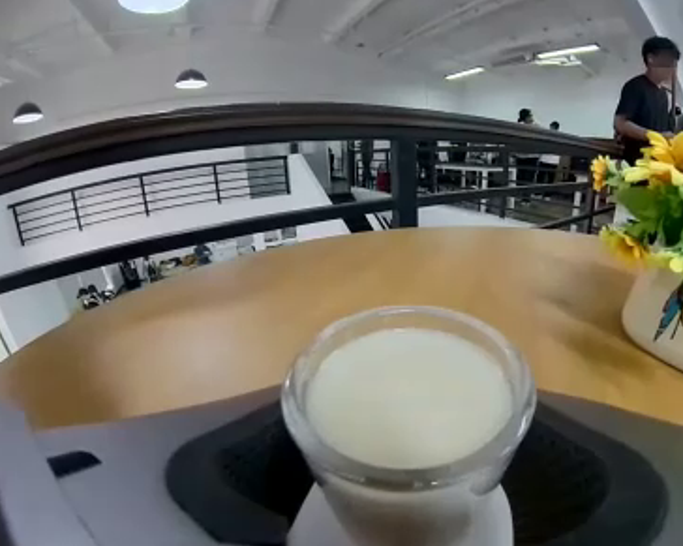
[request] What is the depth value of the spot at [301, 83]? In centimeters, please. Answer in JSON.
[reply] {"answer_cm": 535.5}
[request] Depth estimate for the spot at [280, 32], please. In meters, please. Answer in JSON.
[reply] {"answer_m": 4.700}
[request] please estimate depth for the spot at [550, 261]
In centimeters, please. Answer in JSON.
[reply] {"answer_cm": 29.4}
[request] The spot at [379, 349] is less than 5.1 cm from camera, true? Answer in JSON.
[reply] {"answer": false}
